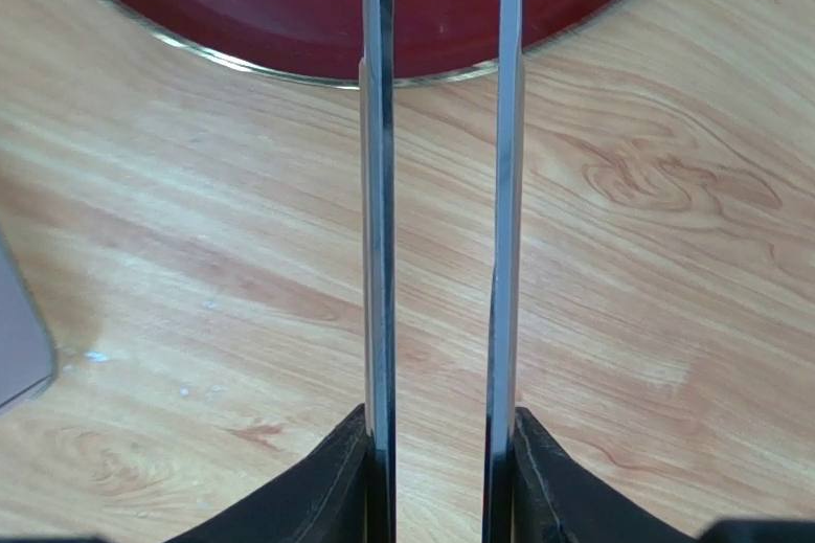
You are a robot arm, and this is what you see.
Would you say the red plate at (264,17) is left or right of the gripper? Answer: left
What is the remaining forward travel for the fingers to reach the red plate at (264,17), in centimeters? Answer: about 16.2 cm
